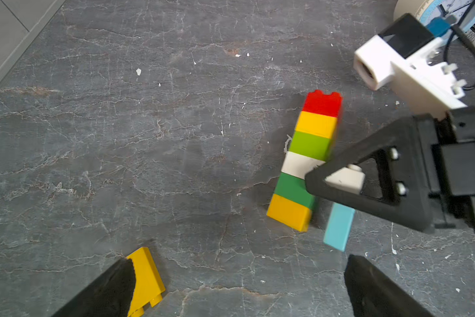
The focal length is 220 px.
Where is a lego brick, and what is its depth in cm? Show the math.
Pixel: (285, 211)
Edge pixels: (269, 204), (308, 221)
Span in pixels = √((308 - 269)² + (221 - 204)²) = 43 px
Real span ≈ 3.6 cm
Depth = focal length · real span / span in pixels = 220 · 3.6 / 43 = 18.4 cm
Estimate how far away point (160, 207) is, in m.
0.218
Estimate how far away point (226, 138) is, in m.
0.252
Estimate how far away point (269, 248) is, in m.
0.209
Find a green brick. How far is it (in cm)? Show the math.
Pixel: (290, 187)
Edge pixels: (278, 181), (314, 198)
Span in pixels = √((314 - 278)² + (198 - 181)²) = 40 px
Real span ≈ 3.4 cm
Depth = focal length · real span / span in pixels = 220 · 3.4 / 40 = 18.7 cm
